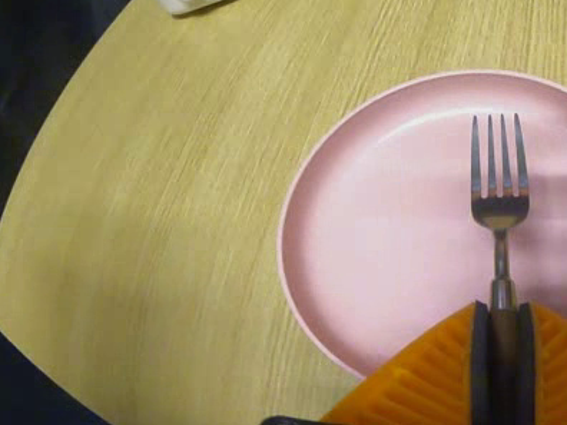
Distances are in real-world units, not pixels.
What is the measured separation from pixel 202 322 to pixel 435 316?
156mm

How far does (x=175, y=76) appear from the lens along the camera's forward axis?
45.7 centimetres

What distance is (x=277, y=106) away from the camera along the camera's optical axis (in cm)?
36.6

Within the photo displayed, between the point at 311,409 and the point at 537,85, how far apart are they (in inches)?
10.09

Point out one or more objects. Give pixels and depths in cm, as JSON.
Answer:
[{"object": "plate", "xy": [377, 231], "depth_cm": 27.0}]

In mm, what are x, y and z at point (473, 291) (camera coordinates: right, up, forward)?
(94, -49, 227)

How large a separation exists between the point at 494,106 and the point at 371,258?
13.1 centimetres

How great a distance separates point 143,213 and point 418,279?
23.9 centimetres

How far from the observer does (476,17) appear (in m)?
0.313

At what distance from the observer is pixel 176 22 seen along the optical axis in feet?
1.684

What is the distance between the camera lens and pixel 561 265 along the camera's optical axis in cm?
20.7

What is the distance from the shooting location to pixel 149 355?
32.1cm

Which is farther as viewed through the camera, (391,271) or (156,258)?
(156,258)

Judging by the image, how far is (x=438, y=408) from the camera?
0.094 m

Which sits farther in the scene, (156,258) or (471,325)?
(156,258)

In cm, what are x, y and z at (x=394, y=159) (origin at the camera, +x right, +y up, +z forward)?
(6.9, 3.8, 28.4)

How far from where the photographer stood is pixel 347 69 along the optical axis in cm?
34.9

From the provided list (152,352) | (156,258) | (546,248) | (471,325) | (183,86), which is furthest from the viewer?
(183,86)
